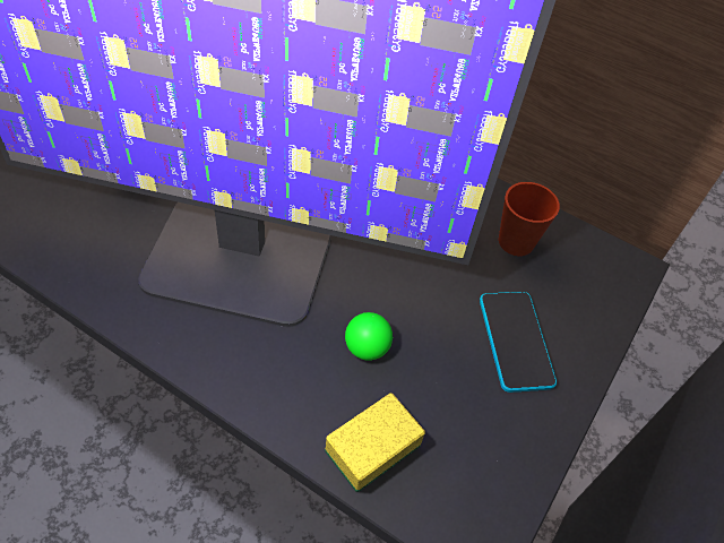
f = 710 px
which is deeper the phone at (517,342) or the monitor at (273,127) The phone is deeper.
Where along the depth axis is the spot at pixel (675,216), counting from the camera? It's about 1.237 m away.
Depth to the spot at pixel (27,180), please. 0.986 m or so.
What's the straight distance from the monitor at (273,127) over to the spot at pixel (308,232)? 0.247 m or so.
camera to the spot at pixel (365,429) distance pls About 0.762 m.
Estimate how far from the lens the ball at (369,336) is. 0.816 m, roughly.
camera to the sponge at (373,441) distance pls It's about 0.754 m away.
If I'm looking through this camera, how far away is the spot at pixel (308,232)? It's about 0.957 m away.
